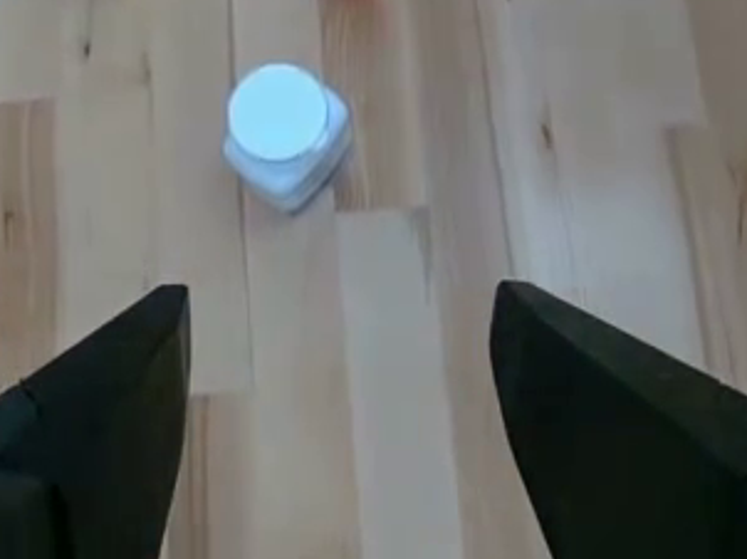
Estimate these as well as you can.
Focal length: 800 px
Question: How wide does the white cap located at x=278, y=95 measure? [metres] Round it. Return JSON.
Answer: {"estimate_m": 0.04}

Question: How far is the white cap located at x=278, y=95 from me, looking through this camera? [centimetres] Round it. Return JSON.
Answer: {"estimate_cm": 31}

